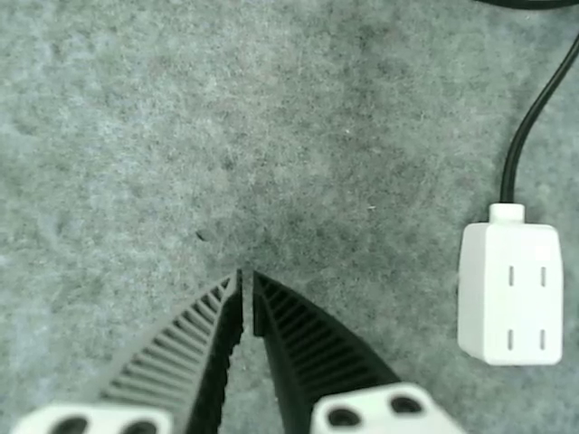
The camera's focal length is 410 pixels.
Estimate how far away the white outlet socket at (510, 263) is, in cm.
14.3
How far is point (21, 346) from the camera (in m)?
0.135
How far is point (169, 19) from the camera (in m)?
0.144
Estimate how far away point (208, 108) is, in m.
0.145
